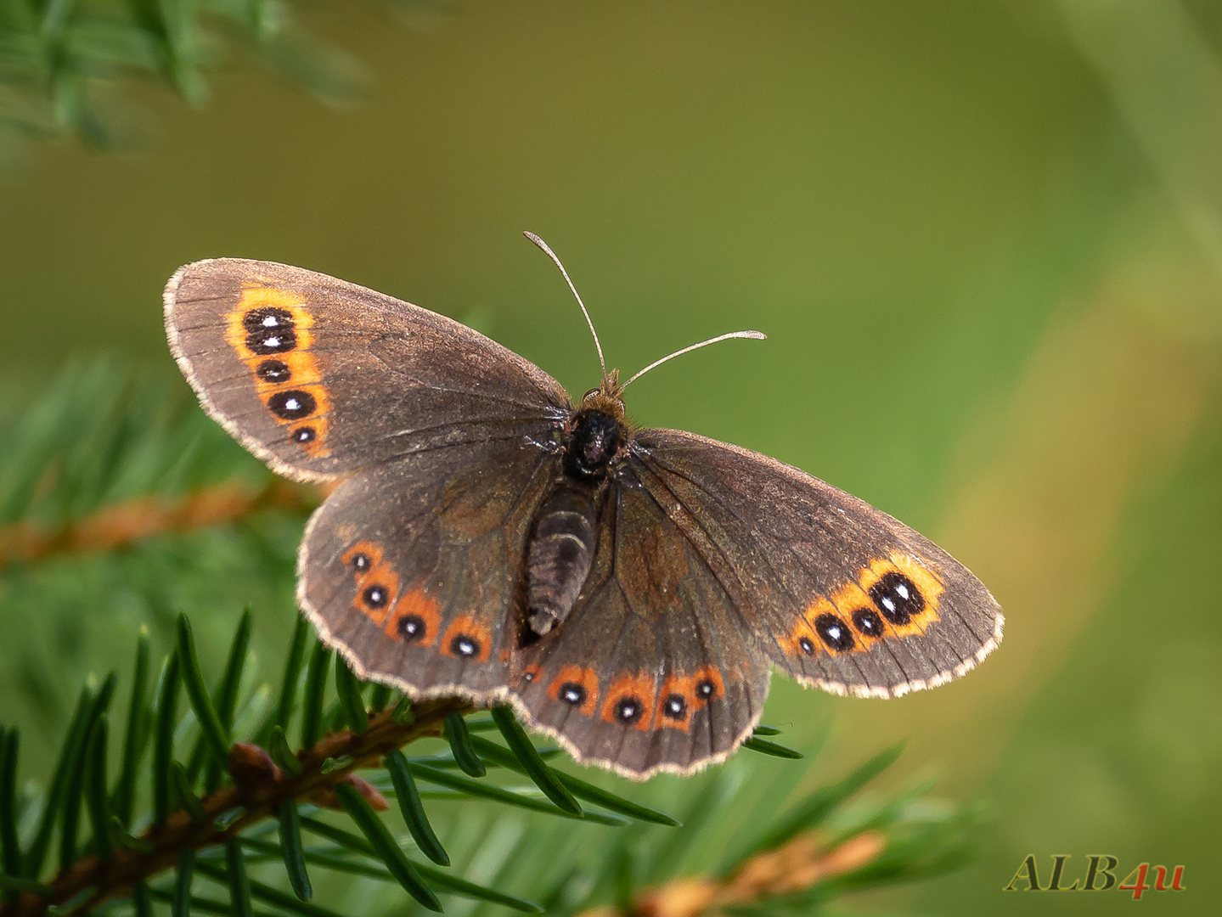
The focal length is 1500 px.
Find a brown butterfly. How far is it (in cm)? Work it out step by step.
Position in the image: (556, 532)
Endpoints: (171, 343), (935, 685)
Apparent span = sqrt((935 - 171)**2 + (685 - 343)**2) = 837 px
Actual span ~ 4.6 cm
Distance from the camera = focal length * actual span / apparent span = 1500 * 4.6 / 837 = 8.2 cm
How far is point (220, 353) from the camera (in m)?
0.082
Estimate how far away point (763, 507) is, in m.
0.089
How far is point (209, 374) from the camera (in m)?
0.081
